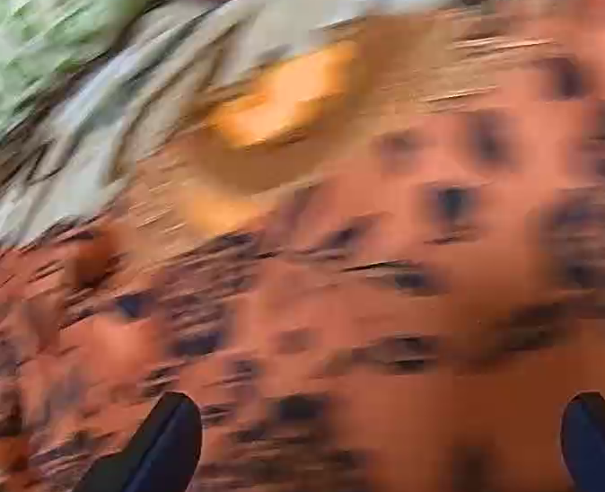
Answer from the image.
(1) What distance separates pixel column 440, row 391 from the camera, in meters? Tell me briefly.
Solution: The camera sees pixel column 440, row 391 at a depth of 0.170 meters.
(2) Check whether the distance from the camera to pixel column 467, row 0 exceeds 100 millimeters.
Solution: Yes
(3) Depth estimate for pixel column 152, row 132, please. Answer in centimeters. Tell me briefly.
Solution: Measured from the camera, pixel column 152, row 132 is 41.3 centimeters away.
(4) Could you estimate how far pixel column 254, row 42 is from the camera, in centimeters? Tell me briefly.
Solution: In camera coordinates, pixel column 254, row 42 has a depth of 37.2 centimeters.
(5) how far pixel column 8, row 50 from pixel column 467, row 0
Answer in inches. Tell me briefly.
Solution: A string stretched from pixel column 8, row 50 to pixel column 467, row 0 would measure 18.5 inches.
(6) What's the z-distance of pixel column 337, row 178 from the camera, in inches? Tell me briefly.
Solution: The camera is separated from pixel column 337, row 178 by 9.4 inches.
